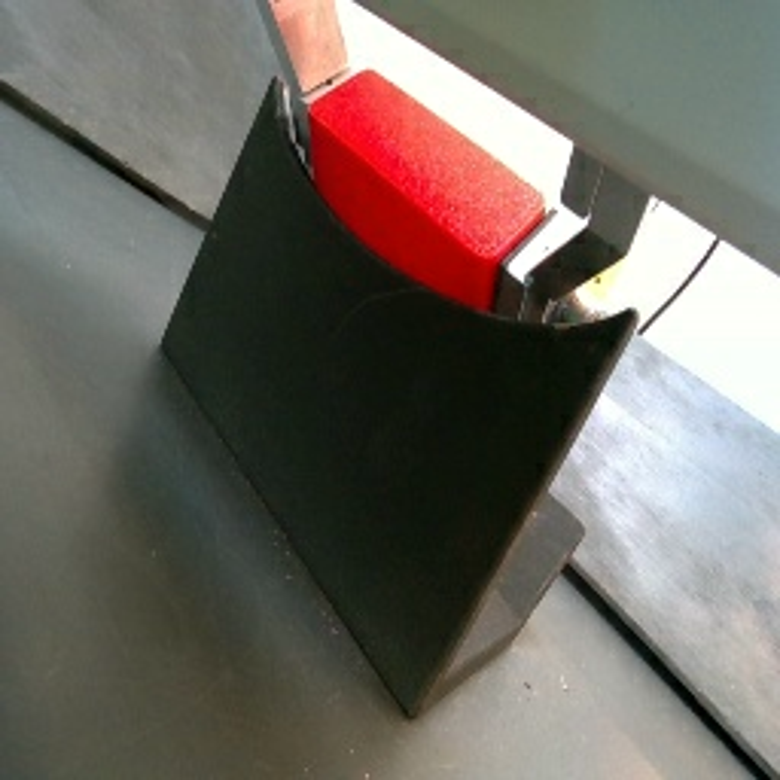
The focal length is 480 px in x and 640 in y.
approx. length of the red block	5.9 cm
